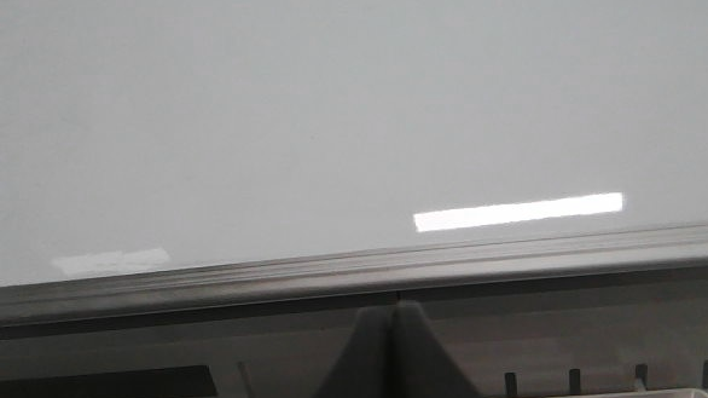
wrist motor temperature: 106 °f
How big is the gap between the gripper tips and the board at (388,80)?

8.3 inches

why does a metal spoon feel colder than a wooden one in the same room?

metal conducts heat away from your hand faster than wood does.

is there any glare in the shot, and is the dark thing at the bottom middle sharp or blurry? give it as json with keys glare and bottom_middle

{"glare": true, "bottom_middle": "blurry"}

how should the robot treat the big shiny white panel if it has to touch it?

touch it gently with something soft so the glossy surface doesn't get scratched.

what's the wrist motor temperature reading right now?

the wrist motor is reading 106 °f.

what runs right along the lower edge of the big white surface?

a grey metallic-looking strip

